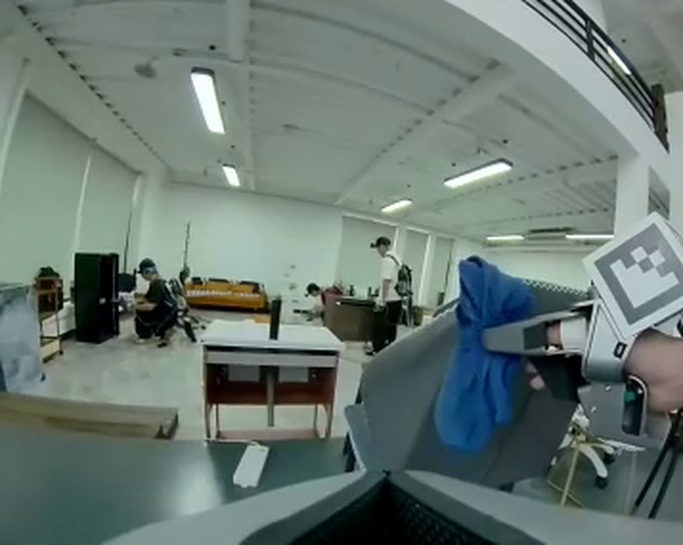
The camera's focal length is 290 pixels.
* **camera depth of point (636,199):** 1.92 metres
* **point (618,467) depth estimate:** 0.93 metres
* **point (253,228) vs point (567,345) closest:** point (567,345)
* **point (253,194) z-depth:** 5.45 metres
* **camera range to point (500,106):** 2.44 metres
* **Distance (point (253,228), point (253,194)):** 0.64 metres
